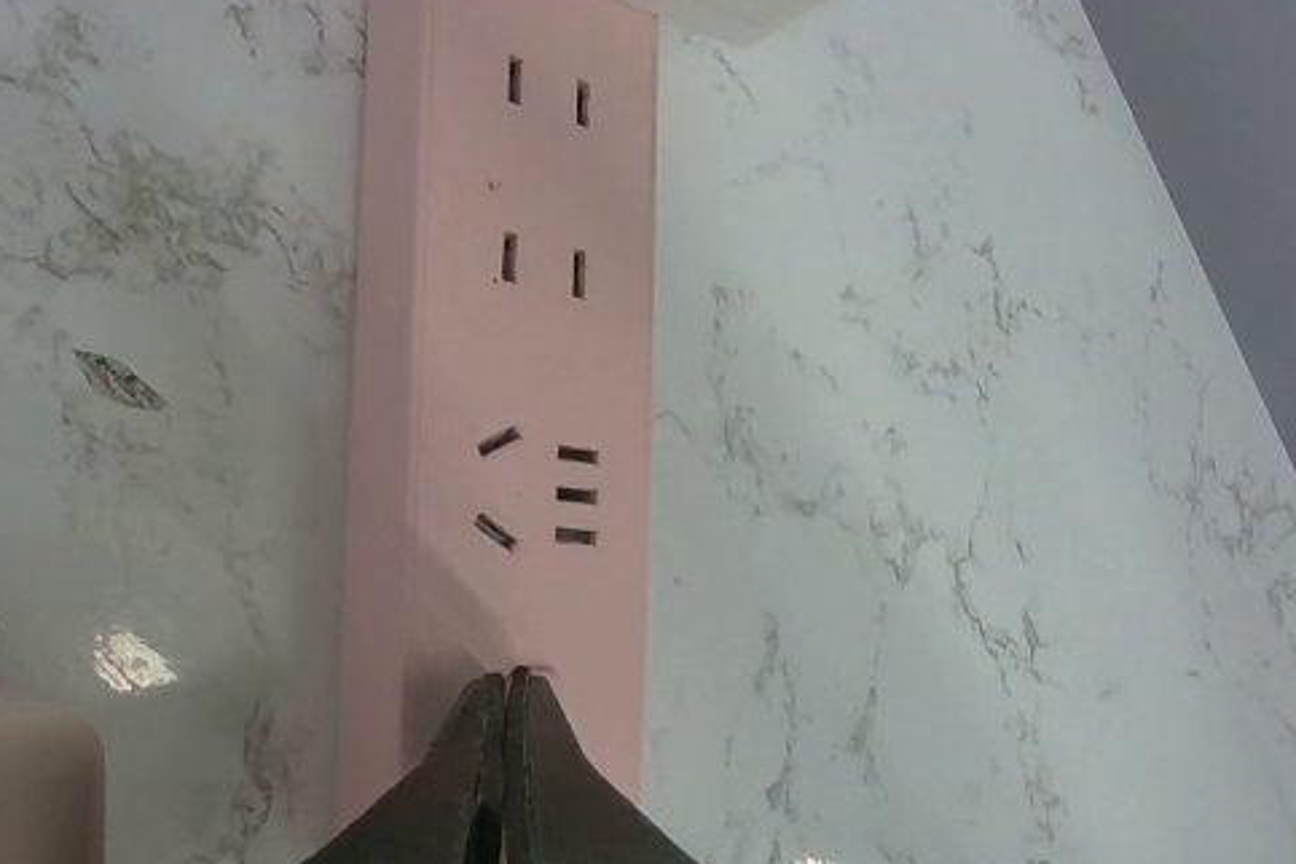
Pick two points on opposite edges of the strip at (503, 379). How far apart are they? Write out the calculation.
Real span ~ 4.8 cm
Edges: (353, 374), (651, 384)
Span in the image = sqrt((651 - 353)**2 + (384 - 374)**2) = 298 px
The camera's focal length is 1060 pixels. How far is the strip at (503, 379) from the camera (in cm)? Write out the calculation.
Distance from the camera = focal length * real span / span in the image = 1060 * 4.8 / 298 = 17.1 cm
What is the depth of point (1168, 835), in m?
0.304
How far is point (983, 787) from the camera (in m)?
0.259
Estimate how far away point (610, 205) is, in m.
0.168
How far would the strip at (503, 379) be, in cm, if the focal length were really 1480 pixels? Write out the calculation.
Distance from the camera = focal length * real span / span in the image = 1480 * 4.8 / 298 = 23.8 cm
